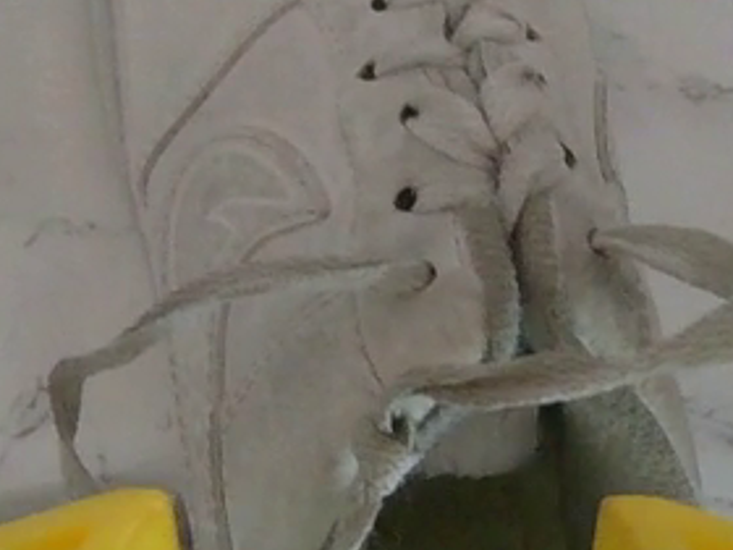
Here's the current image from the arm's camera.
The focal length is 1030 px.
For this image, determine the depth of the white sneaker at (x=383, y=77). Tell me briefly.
15.1 centimeters from the camera.

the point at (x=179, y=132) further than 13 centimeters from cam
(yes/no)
yes

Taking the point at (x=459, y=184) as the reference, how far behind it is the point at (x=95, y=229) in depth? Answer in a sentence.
The point at (x=95, y=229) sits 8.9 centimeters further back.

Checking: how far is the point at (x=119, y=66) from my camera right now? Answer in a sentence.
It's 19.3 centimeters away.

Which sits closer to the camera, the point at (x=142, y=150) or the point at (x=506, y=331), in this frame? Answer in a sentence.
The point at (x=506, y=331) is closer to the camera.

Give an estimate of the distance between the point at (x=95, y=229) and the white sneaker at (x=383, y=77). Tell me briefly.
~9.5 centimeters

